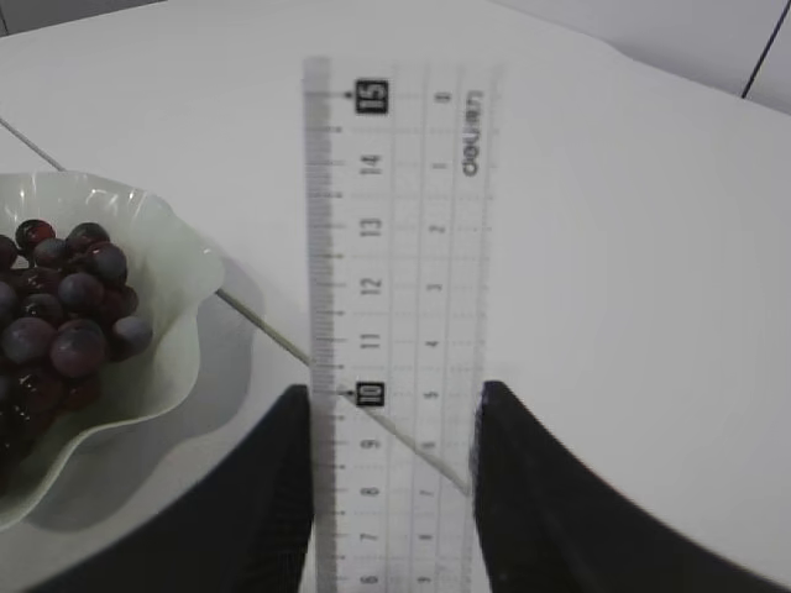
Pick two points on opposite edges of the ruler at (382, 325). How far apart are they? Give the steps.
Physical size ≈ 3.1 cm
Endpoints: (312, 325), (483, 325)
Size in pixels = 483 - 312 = 171 px
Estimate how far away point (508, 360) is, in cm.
34.3
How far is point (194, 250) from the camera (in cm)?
31.9
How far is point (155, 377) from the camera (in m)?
0.281
